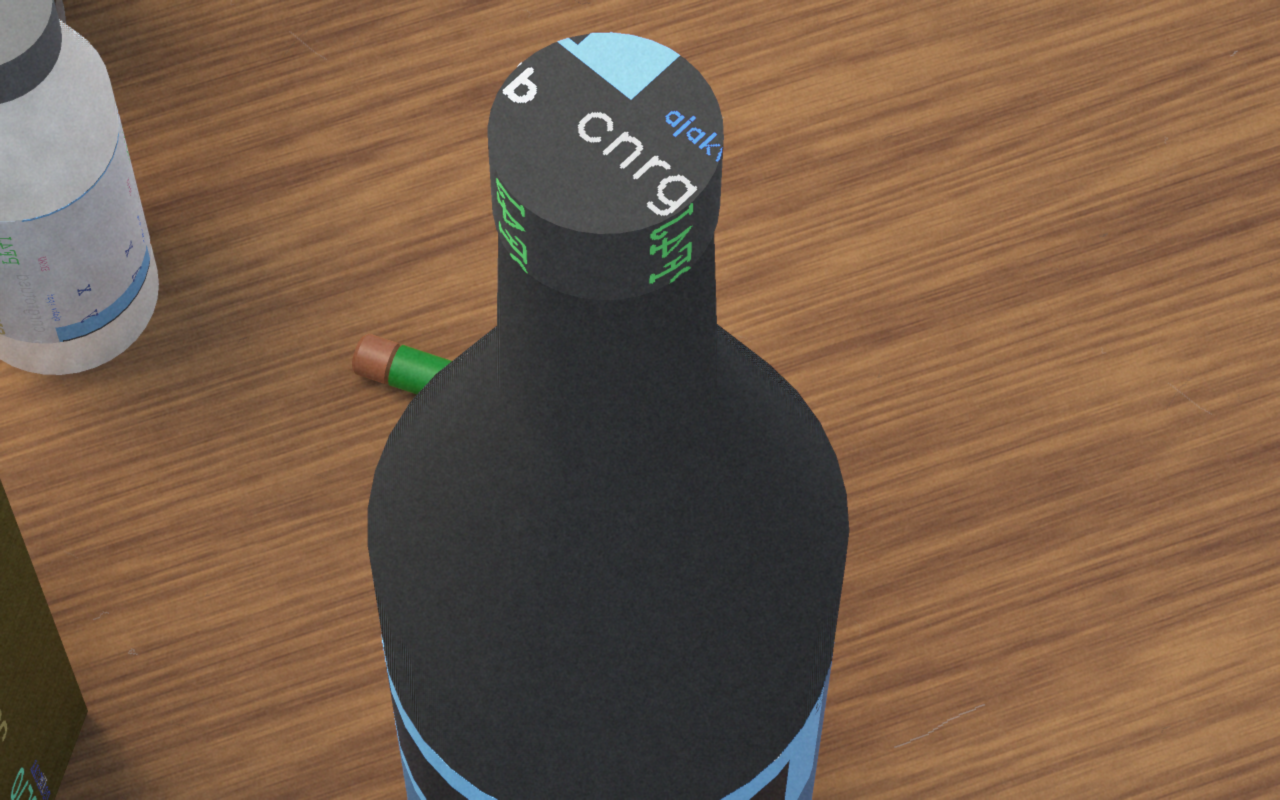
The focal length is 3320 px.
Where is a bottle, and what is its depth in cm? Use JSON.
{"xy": [607, 480], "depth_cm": 47.2}
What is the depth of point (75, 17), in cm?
78.8
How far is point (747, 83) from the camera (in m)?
0.78
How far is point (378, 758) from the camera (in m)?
0.70
